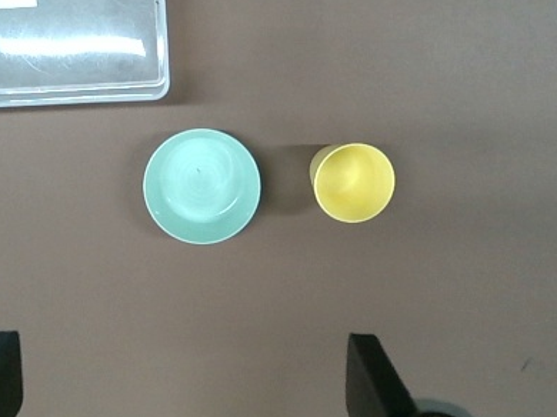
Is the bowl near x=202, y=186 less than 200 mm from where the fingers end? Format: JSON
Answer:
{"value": false}
